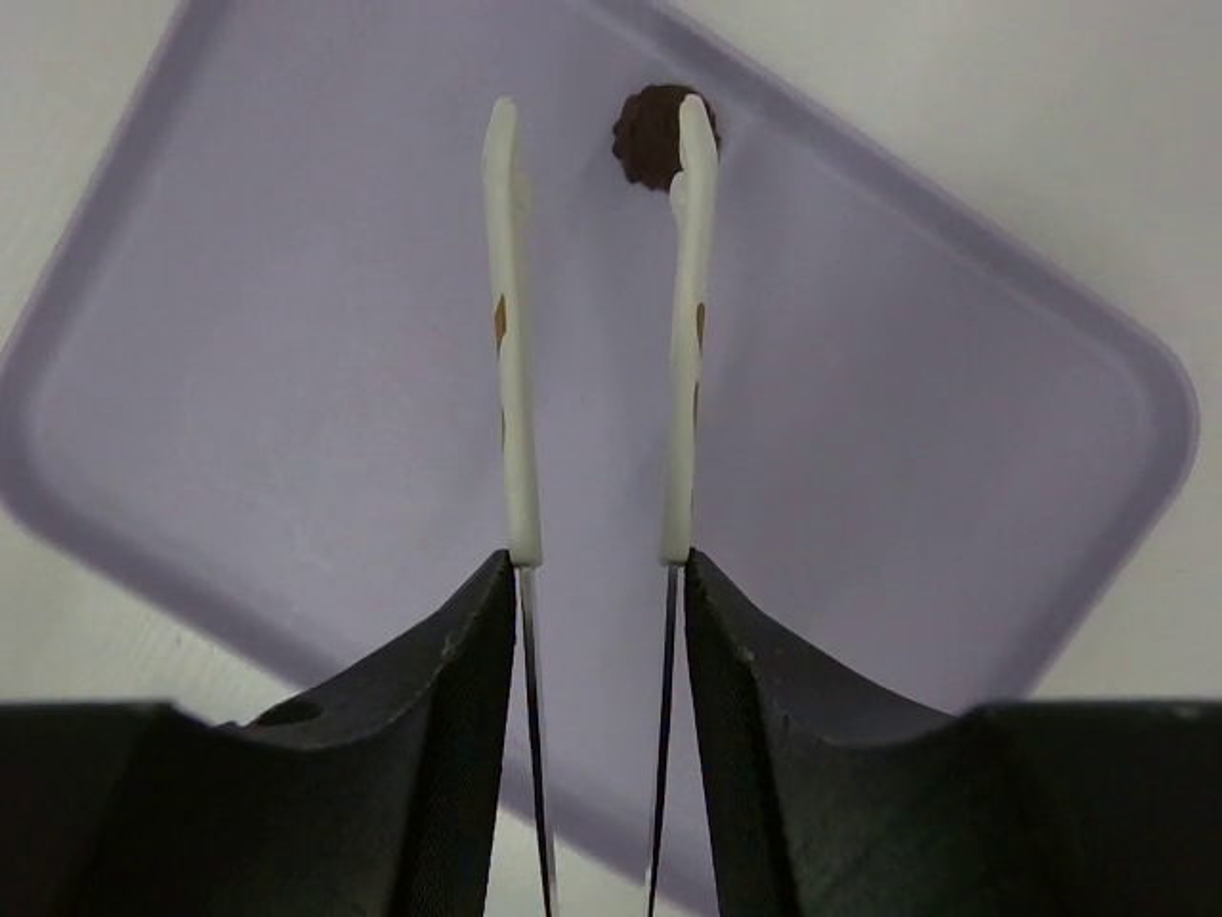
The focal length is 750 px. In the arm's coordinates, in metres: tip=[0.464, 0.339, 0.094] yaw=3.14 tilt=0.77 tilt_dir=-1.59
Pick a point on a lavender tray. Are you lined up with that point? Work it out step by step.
Lavender tray: pixel (898, 423)
Going straight down, the gripper lands at: (596, 503)
Gap right in the picture ≈ 0.091 m
Gap up in the picture ≈ 0.023 m
Picture right, in the arm's axes = (cos(yaw), sin(yaw)) = (cos(3.14), sin(3.14)) = (-1.000, 0.002)
Picture up, in the arm's axes = (-sin(yaw), cos(yaw)) = (-0.002, -1.000)
Move = gap right × picture right + gap up × picture up = 0.091 × (-1.000, 0.002) + 0.023 × (-0.002, -1.000) = (-0.091, -0.023) m
Target = tip + move = (0.464, 0.339) + (-0.091, -0.023) = (0.373, 0.316) m
Distance to move = √((-0.091)² + (-0.023)²) = 0.094 m
Lined up (within 0.02 m)? 0.094 ≥ 0.02, so no
